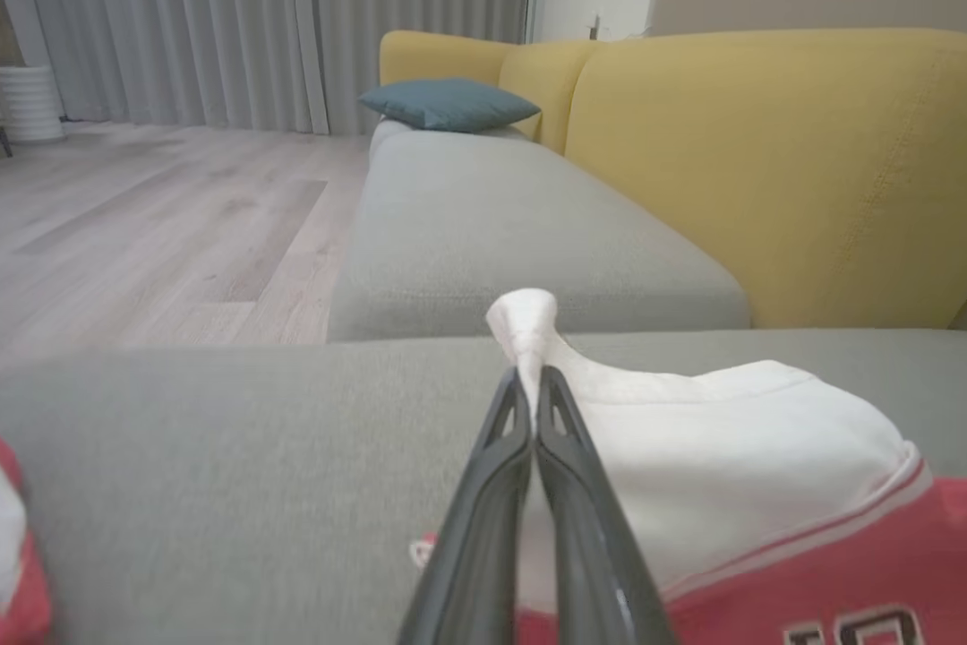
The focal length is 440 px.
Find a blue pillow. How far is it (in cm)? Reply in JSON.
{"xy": [445, 104], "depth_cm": 141.8}
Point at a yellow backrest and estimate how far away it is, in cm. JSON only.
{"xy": [835, 150], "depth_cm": 53.3}
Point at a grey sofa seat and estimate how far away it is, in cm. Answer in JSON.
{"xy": [242, 471], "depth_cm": 21.0}
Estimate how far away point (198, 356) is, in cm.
29.5
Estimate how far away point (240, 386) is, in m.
0.27
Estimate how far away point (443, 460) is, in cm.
22.7
